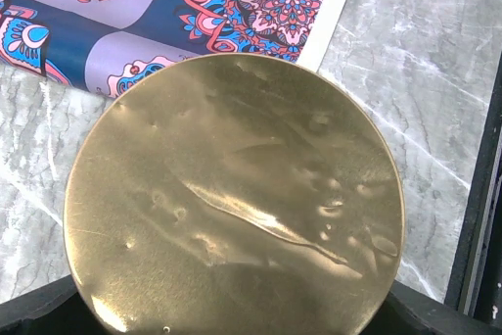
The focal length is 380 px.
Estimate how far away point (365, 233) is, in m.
0.087
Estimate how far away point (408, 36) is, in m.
0.179
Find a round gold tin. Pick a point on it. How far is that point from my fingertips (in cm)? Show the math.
Where the fingertips would meet: pixel (239, 258), depth ≈ 14.9 cm
Round gold tin: pixel (237, 211), depth ≈ 8.7 cm
Forward = object depth - fingertip depth = 8.7 - 14.9 = -6.2 cm
Right of the fingertips ≈ 0.2 cm
Down from the fingertips ≈ -1.8 cm
Straight-line distance = sqrt(forward^2 + right^2 + down^2) = sqrt((-6.2)^2 + 0.2^2 + (-1.8)^2) = 6.5 cm
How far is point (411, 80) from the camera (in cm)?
17.4
